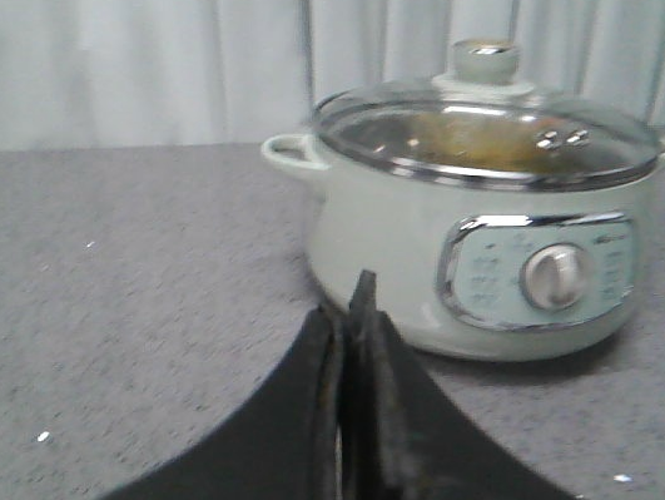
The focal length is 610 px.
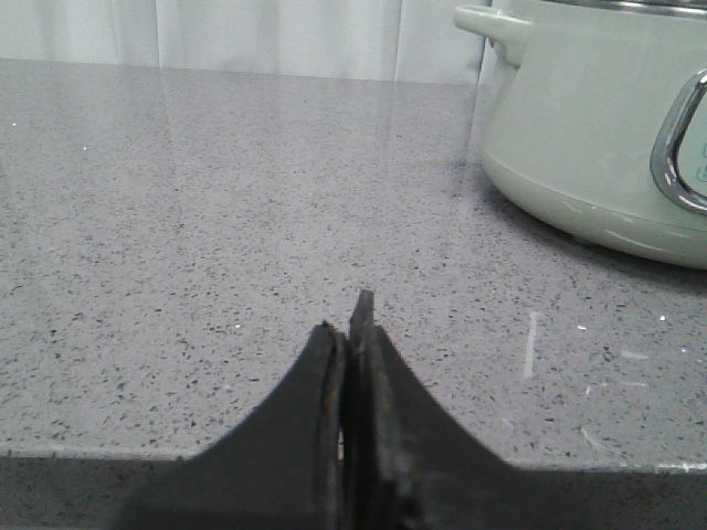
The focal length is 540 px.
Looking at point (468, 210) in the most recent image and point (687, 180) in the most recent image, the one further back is point (468, 210) in the most recent image.
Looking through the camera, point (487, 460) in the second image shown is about 0.07 meters away.
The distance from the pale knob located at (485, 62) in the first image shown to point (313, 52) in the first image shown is 0.43 meters.
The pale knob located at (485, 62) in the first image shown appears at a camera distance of 0.40 meters.
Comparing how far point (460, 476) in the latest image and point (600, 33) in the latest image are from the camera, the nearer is point (460, 476) in the latest image.
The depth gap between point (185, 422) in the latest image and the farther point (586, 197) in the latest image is 0.10 meters.
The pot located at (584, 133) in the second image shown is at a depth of 0.29 meters.
